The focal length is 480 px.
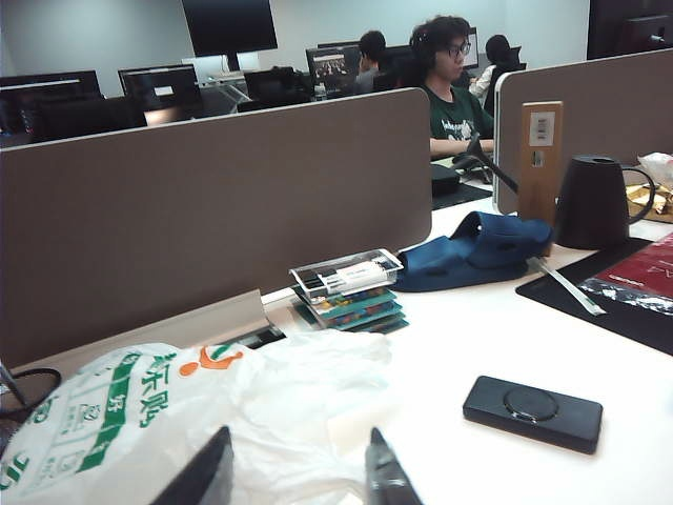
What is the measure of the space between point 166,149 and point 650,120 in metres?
1.15

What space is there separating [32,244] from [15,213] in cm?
4.7

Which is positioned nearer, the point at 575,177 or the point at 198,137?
the point at 198,137

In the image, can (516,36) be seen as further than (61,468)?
Yes

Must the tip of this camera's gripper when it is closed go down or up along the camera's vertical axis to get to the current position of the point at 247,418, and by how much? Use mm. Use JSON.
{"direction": "down", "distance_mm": 77}

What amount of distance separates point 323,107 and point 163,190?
0.30 metres

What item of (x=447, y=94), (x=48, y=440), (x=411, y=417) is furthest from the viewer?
(x=447, y=94)

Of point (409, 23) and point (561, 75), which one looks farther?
point (409, 23)

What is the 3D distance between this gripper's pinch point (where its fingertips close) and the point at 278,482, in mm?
239

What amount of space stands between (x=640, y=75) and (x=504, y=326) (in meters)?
0.82

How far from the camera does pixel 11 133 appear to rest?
3396 mm

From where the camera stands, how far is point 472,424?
546mm

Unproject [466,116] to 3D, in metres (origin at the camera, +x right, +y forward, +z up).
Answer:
(0.581, 2.300, 0.661)

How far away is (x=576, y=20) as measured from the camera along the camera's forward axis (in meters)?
4.87

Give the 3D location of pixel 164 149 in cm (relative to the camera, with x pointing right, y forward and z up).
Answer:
(-26.9, 71.3, 15.5)

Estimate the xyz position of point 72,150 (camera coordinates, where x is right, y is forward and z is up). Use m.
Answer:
(-0.372, 0.653, 0.140)

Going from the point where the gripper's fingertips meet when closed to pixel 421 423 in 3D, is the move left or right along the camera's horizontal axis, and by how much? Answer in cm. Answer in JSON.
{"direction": "right", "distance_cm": 9.7}

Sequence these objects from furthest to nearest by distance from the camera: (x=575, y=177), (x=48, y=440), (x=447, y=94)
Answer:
(x=447, y=94) > (x=575, y=177) > (x=48, y=440)

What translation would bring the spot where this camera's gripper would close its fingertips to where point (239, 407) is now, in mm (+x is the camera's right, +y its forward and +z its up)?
(-66, 245, -71)

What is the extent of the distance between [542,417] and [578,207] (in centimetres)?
57.2

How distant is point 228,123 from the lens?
0.75 meters

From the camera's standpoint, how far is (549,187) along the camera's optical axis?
35.90 inches

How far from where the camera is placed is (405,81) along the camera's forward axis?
2.23 metres

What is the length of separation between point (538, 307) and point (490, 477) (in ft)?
1.20

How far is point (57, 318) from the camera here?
27.63 inches

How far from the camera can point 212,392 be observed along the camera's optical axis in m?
0.37

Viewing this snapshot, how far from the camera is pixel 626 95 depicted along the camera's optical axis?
3.758ft
